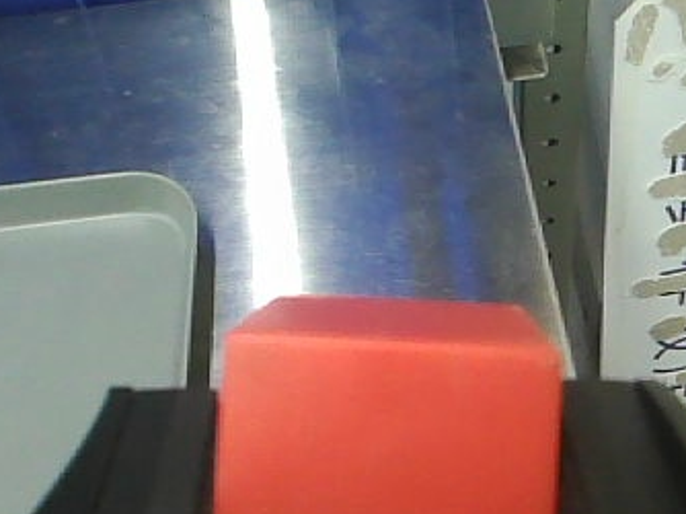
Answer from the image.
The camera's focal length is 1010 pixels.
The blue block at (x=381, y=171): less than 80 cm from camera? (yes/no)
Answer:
not in the image
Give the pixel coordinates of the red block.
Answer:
(x=383, y=438)
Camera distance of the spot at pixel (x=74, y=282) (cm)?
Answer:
40.9
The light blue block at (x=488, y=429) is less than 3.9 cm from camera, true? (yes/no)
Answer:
can't see any light blue block
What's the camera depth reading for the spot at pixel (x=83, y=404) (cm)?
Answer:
37.5
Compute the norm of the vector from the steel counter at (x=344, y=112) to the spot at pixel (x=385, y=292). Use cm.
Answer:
10.5
